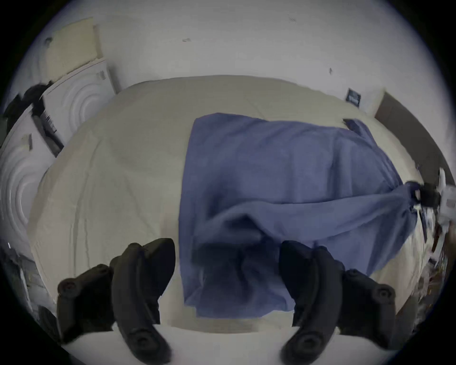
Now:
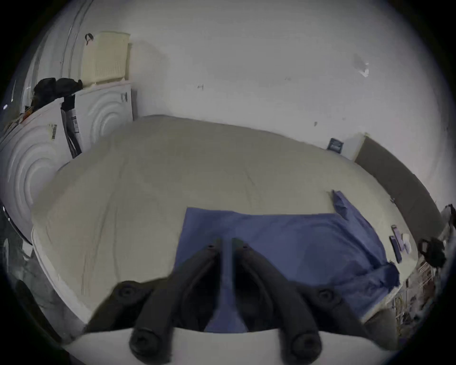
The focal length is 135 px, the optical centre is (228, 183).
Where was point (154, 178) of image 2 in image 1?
[129, 151]
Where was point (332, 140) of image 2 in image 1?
[349, 90]
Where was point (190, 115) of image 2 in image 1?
[179, 73]
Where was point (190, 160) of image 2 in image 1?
[179, 115]
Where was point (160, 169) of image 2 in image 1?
[138, 137]
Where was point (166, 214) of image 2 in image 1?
[144, 207]
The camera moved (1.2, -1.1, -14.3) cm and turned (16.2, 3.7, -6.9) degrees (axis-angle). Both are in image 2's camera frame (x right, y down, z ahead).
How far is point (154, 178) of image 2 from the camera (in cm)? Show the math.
Same point in image 1: (129, 151)
Lens distortion: too large to triangulate
Depth by eye ≈ 35.5 cm
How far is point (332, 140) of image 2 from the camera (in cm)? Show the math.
Same point in image 1: (349, 90)
Lens distortion: too large to triangulate
Depth by eye ≈ 96.9 cm
